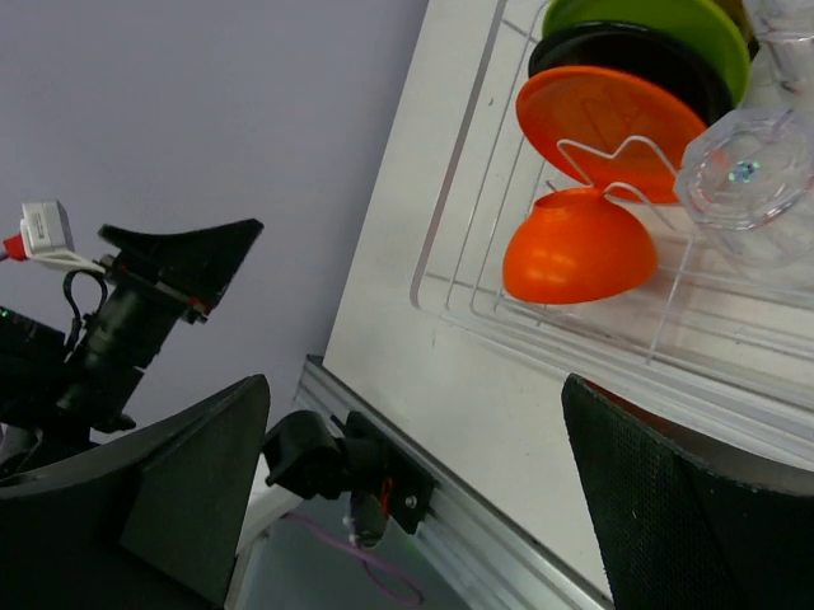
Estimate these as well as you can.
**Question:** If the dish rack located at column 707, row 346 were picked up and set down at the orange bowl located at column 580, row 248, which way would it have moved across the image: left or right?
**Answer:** left

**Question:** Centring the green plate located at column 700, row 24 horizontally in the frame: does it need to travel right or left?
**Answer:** left

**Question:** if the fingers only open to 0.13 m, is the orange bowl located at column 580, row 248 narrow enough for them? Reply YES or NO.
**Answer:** YES

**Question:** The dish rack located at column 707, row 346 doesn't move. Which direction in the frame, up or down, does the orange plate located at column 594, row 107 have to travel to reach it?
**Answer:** down

